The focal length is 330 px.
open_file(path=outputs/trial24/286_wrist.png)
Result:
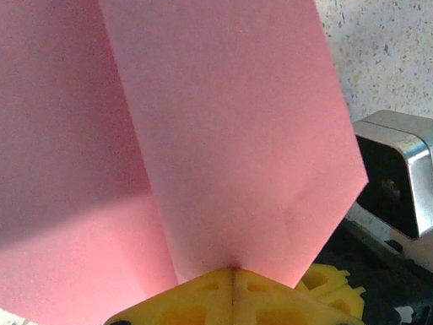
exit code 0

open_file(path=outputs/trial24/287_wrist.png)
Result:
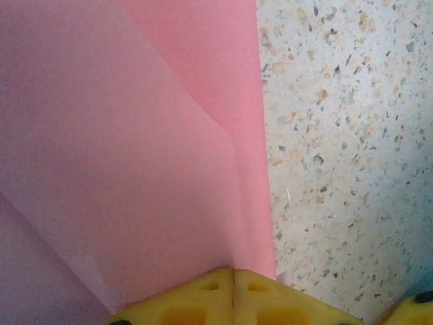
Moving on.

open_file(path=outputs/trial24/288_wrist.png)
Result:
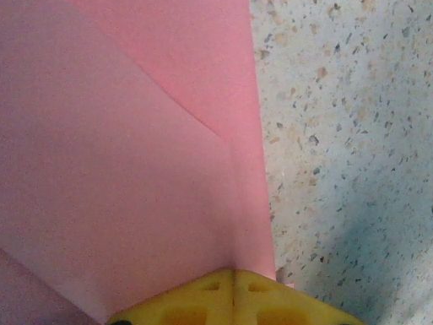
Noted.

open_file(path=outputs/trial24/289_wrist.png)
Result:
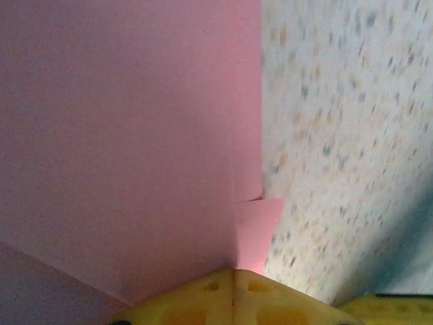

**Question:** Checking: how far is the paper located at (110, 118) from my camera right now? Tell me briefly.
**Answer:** That's 2.1 in.

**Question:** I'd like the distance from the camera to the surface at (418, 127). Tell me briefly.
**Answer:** 4.9 in or so.

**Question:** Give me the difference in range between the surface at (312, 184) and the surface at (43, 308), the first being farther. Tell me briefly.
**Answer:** 1.4 in more distance.

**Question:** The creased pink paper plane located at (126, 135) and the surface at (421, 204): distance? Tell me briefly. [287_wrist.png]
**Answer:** Roughly 5.0 in in a straight line.

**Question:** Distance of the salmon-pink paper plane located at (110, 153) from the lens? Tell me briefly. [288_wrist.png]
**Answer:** 2.5 in, roughly.

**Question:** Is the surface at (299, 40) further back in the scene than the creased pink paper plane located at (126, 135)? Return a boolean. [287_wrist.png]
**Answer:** True

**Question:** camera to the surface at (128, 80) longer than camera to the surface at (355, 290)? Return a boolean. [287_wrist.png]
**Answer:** False

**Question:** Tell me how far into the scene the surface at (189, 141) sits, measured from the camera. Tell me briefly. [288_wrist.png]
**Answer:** It's roughly 2.8 in from the lens.

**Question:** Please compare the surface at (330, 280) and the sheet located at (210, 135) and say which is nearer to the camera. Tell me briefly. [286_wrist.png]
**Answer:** Closer: the sheet located at (210, 135)

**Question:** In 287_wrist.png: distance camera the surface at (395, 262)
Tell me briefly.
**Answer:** Looks like 5.3 in.

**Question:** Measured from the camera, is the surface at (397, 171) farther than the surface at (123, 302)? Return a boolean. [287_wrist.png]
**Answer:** True

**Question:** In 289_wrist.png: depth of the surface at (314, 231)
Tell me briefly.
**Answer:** Estimated at 4.4 in.

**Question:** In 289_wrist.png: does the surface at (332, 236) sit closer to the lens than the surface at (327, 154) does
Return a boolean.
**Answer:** False

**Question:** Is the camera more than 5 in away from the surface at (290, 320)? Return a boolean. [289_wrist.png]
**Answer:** False

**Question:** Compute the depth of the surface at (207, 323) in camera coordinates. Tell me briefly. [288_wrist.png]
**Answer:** 2.5 in from the camera.

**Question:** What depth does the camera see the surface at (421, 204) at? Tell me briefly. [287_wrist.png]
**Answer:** 5.3 in from the camera.

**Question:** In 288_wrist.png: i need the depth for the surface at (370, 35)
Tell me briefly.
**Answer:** It's 4.0 in away.

